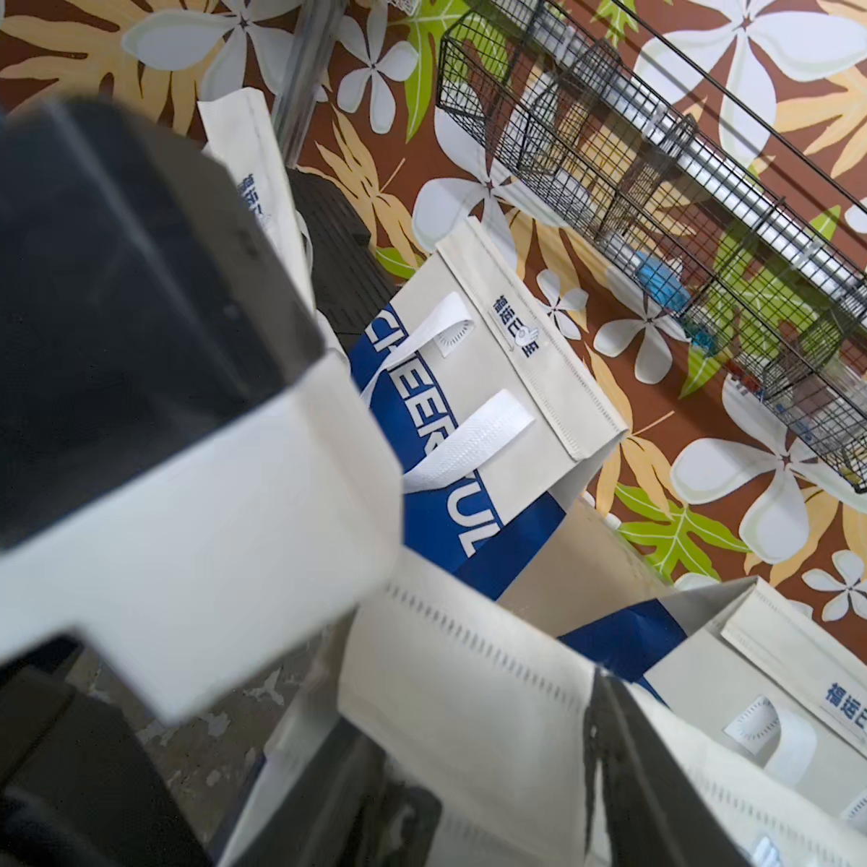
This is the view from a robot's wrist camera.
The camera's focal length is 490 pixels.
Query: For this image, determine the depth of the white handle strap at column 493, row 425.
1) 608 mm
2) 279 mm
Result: 2)
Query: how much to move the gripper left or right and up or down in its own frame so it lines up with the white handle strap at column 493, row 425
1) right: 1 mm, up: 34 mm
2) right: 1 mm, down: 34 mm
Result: 2)
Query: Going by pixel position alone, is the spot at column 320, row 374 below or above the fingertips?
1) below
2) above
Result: 2)
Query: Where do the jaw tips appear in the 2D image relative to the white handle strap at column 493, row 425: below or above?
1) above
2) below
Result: 2)
